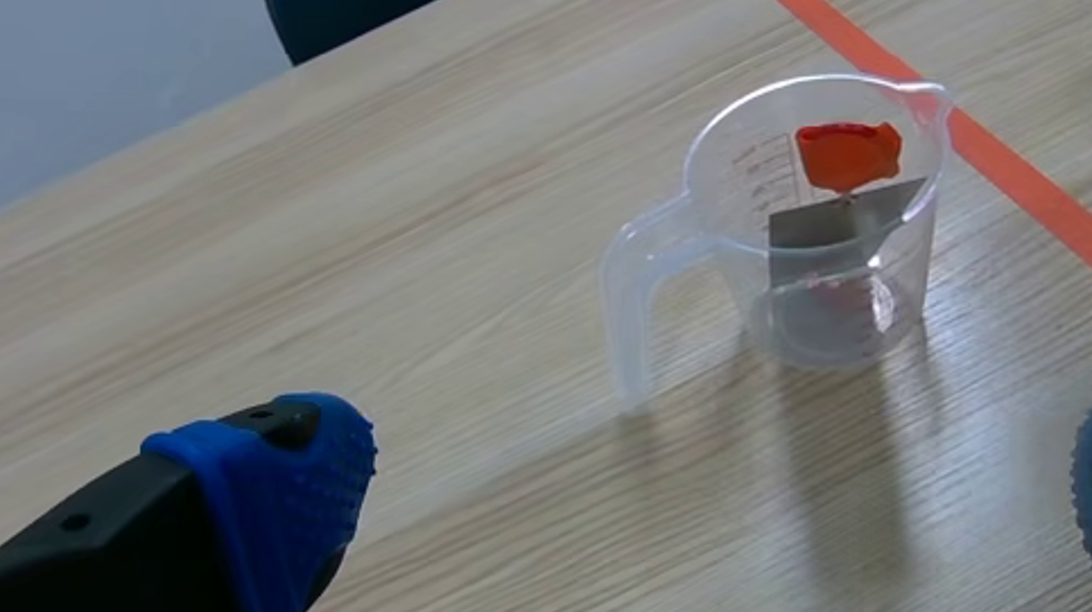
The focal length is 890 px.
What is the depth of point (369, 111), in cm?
55.1
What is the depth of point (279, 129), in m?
0.56
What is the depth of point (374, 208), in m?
0.49
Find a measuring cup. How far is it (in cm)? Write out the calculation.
Pixel: (824, 306)
Opposite edges: (753, 95), (808, 367)
Apparent size = √((808 − 753)² + (367 − 95)²) = 278 px
Physical size ≈ 10.8 cm
Distance from the camera = focal length × physical size / apparent size = 890 × 10.8 / 278 = 34.6 cm
